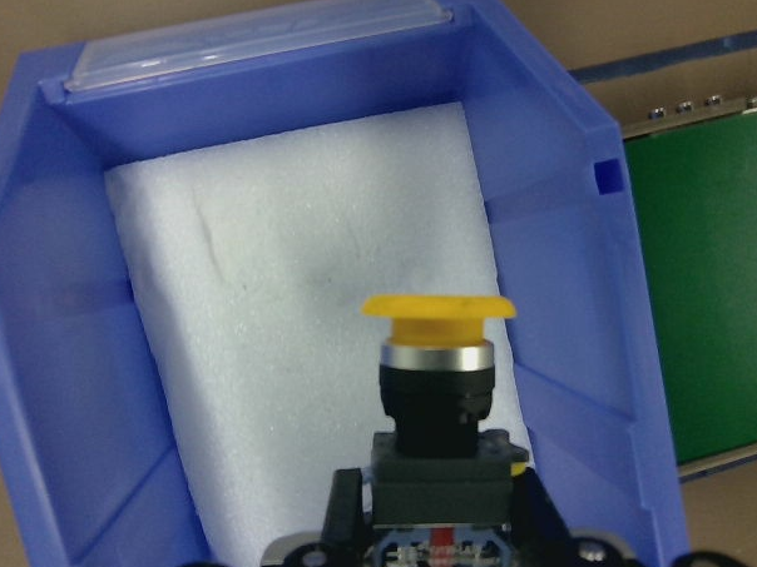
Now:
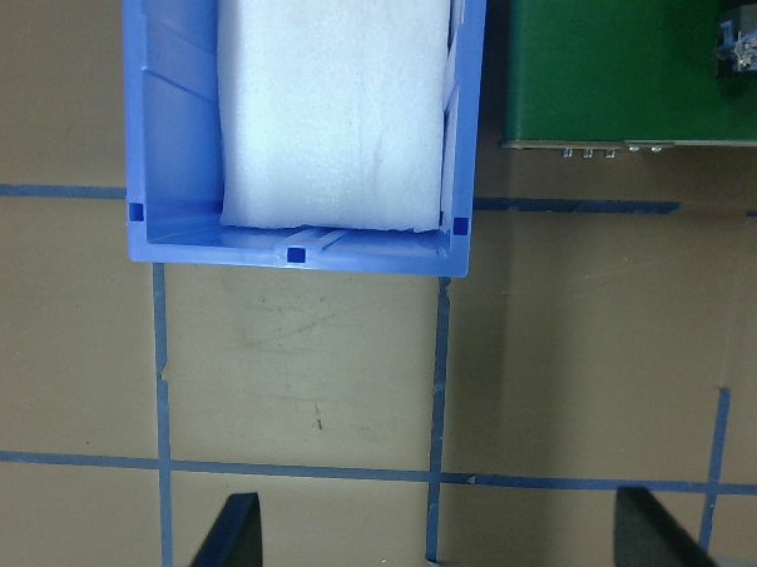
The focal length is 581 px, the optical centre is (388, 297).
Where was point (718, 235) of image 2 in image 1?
out of view
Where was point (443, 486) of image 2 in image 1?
out of view
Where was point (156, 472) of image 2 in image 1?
out of view
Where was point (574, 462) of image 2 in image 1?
out of view
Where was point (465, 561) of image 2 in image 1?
out of view
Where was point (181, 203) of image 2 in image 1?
out of view
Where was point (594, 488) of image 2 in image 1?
out of view
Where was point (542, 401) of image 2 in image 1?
out of view
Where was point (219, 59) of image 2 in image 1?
[185, 454]
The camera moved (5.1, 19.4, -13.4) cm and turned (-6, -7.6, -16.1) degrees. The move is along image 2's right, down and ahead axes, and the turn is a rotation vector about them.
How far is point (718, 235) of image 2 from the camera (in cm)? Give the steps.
Match in image 1: out of view, so can't triangulate
Depth ≈ 46.6 cm
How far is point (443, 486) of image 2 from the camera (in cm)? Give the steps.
Match in image 1: out of view, so can't triangulate
Depth ≈ 51.0 cm
